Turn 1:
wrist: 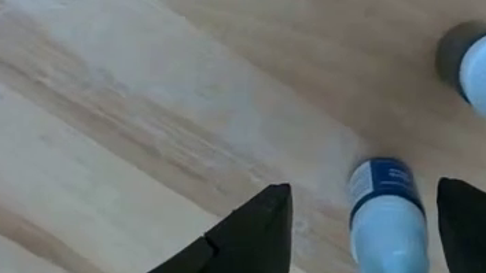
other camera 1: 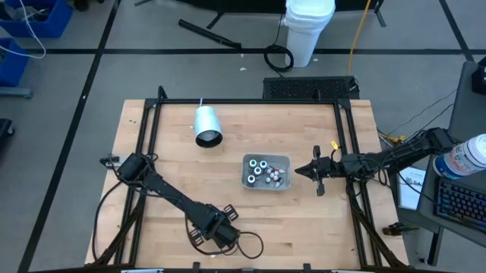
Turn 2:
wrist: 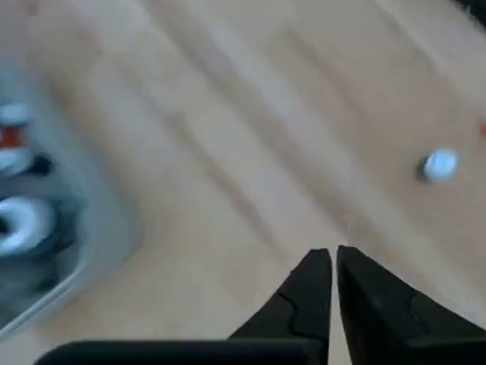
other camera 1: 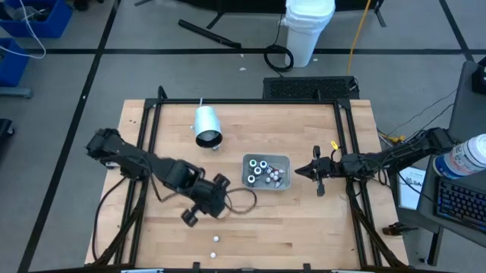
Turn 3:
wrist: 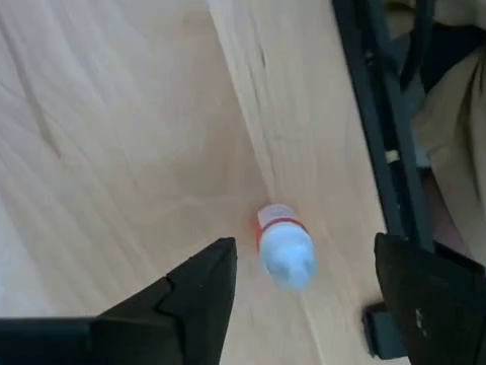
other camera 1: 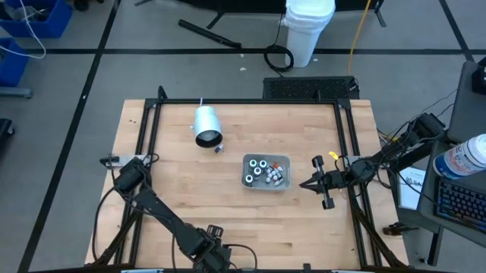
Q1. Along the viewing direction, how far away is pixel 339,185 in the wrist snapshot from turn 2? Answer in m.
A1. Around 0.277m.

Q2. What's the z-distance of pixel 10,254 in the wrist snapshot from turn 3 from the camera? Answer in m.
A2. Maybe 0.130m.

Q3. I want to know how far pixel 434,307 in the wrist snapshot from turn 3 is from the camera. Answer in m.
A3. 0.070m from the camera.

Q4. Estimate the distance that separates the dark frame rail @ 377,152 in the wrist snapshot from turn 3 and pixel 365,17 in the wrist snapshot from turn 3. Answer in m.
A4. They're about 0.052m apart.

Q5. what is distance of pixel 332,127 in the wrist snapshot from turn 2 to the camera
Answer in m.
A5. That's 0.282m.

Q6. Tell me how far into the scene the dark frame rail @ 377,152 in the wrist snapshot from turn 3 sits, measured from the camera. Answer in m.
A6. 0.130m, roughly.

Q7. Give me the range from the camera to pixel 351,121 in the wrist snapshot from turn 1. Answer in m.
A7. Close to 0.120m.

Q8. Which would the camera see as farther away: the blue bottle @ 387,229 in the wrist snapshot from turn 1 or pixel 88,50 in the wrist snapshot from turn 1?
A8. It's pixel 88,50 in the wrist snapshot from turn 1.

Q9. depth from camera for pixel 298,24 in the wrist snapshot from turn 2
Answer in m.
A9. 0.295m from the camera.

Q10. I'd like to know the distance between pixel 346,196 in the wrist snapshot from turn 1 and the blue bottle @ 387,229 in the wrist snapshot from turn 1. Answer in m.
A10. About 0.037m, straight-line.

